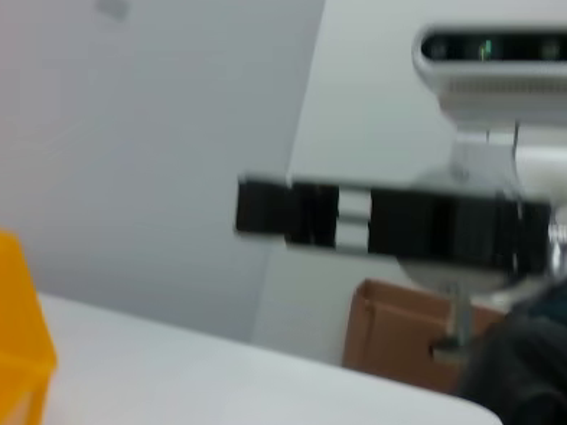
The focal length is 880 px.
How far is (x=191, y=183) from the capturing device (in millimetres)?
860

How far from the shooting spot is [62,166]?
0.830 meters

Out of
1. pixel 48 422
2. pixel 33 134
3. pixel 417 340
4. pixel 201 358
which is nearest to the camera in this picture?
pixel 48 422

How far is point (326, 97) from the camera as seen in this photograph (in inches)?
104.25

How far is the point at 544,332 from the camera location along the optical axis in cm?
193.2

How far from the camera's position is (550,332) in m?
1.932

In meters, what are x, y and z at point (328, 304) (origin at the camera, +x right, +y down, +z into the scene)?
(0.140, 0.291, 2.796)

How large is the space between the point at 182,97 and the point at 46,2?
15.4 centimetres

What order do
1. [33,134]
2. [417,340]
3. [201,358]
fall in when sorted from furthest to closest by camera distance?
1. [417,340]
2. [33,134]
3. [201,358]

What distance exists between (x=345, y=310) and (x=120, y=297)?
198.7cm

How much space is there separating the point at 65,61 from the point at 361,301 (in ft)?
6.054

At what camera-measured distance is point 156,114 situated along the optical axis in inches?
33.07

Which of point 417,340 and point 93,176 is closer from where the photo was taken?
point 93,176

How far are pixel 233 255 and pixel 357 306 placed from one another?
1756 millimetres

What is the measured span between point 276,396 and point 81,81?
0.359 metres

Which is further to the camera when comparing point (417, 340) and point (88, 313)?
point (417, 340)

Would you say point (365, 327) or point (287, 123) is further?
point (365, 327)

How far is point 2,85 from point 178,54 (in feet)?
0.551

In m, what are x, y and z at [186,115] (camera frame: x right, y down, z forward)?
(-0.094, -0.094, 0.847)

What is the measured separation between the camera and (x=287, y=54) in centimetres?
85.7

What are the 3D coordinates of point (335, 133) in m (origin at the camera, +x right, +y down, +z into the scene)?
(0.157, -0.242, 2.680)

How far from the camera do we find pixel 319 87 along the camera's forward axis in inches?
103.88

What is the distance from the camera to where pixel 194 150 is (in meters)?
0.854
